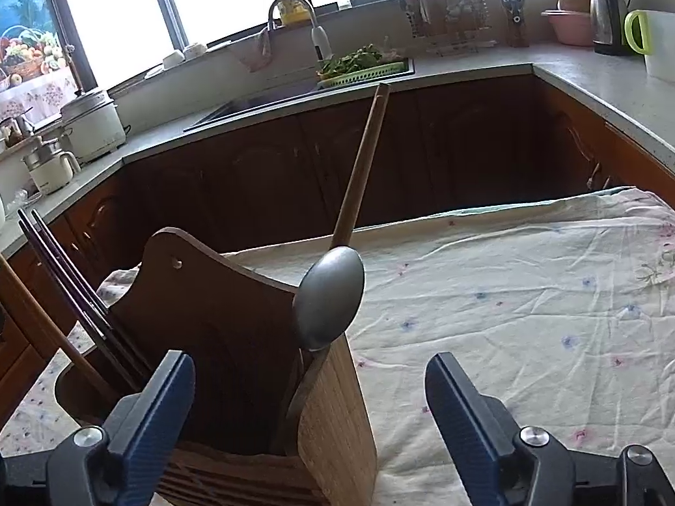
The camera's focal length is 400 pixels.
Question: Looking at this picture, how long is the spoon (centimetres)?
Answer: Approximately 3.8 cm

Question: Could a parallel gripper set to 5 cm close around the spoon? True or false?
Answer: True

Question: Report the depth value at the spoon. (in centimetres)
Answer: Approximately 13.3 cm

